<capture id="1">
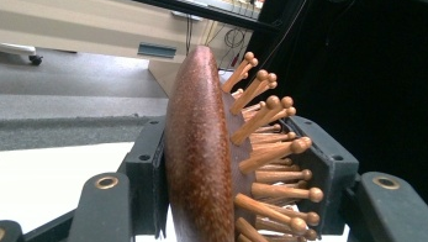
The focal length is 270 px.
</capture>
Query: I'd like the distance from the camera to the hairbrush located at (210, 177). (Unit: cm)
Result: around 6.8 cm
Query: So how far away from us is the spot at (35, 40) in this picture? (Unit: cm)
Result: around 109.7 cm
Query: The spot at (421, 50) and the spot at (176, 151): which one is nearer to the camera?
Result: the spot at (176, 151)
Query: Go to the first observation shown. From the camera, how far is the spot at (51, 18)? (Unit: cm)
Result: around 107.2 cm
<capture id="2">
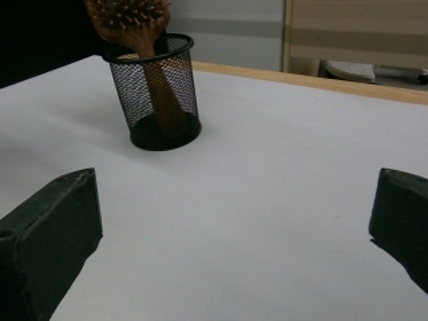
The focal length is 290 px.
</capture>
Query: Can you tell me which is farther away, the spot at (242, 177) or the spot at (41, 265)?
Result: the spot at (242, 177)
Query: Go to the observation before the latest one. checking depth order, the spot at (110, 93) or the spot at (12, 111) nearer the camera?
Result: the spot at (12, 111)
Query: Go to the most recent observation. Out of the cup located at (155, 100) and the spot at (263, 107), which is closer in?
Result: the cup located at (155, 100)
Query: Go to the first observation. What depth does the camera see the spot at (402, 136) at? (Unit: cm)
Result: around 112.3 cm
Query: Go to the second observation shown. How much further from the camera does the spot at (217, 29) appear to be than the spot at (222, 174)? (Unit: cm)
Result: around 130.9 cm
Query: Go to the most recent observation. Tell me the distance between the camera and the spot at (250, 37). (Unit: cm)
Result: around 149.5 cm
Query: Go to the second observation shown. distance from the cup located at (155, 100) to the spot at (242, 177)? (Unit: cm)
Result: around 11.0 cm
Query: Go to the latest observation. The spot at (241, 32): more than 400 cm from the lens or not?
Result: no
